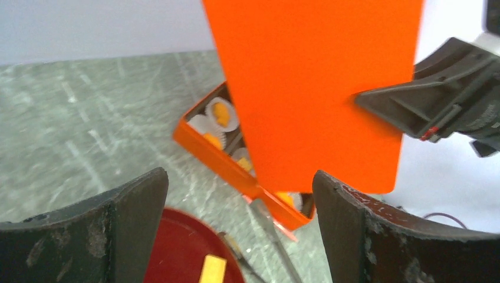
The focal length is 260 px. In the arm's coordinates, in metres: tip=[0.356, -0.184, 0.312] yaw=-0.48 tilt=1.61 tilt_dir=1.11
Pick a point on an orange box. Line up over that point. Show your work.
Orange box: at (309, 51)
Spot straight below the gripper: (140, 281)
Offset right in the image ≈ 0.063 m
Offset up in the image ≈ 0.158 m
Image right, in the arm's axes = (cos(yaw), sin(yaw)) = (cos(-0.48), sin(-0.48)) = (0.887, -0.462)
Image up, in the arm's axes = (-sin(yaw), cos(yaw)) = (0.462, 0.887)
Move = offset right · image right + offset up · image up = 0.063 · (0.887, -0.462) + 0.158 · (0.462, 0.887) = (0.129, 0.111) m
Goal = tip + move = (0.356, -0.184) + (0.129, 0.111) = (0.485, -0.073) m
Distance to move = √(0.129² + 0.111²) = 0.170 m
Lined up before the move (within 0.02 m)? 0.170 ≥ 0.02, so no
